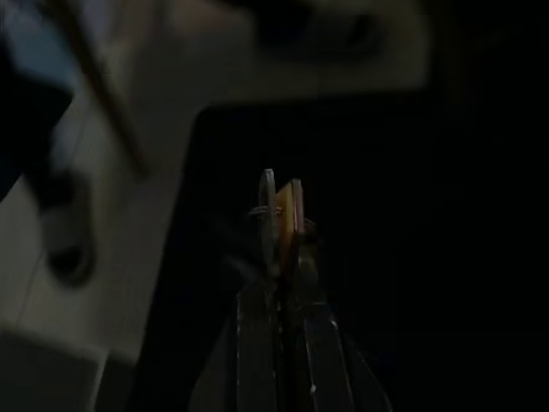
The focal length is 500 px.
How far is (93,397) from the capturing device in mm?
806

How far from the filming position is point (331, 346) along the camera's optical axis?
0.084 m

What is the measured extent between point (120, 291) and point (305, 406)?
91.0cm

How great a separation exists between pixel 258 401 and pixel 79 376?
0.809 m

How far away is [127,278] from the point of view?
0.935 meters

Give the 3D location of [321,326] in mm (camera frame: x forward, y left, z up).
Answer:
(88, -8, -21)

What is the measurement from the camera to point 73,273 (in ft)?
3.222

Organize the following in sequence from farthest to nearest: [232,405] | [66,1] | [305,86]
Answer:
1. [305,86]
2. [66,1]
3. [232,405]

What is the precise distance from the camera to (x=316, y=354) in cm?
8.1

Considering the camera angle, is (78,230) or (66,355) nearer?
(66,355)

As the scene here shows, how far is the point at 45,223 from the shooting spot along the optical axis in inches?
39.36

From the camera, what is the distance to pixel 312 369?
78 millimetres

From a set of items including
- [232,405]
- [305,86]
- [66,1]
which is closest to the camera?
[232,405]

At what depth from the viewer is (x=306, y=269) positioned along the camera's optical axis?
0.350ft

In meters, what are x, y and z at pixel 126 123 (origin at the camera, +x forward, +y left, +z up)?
(0.934, 0.273, 0.151)

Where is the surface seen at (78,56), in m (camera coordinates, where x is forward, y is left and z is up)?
(0.796, 0.309, 0.236)

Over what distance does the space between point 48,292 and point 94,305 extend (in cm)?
12.4

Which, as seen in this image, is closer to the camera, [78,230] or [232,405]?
[232,405]

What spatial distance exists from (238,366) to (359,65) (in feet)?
2.950

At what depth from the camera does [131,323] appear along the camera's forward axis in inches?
34.93

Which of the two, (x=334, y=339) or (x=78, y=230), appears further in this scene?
(x=78, y=230)

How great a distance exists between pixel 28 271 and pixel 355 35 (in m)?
0.793
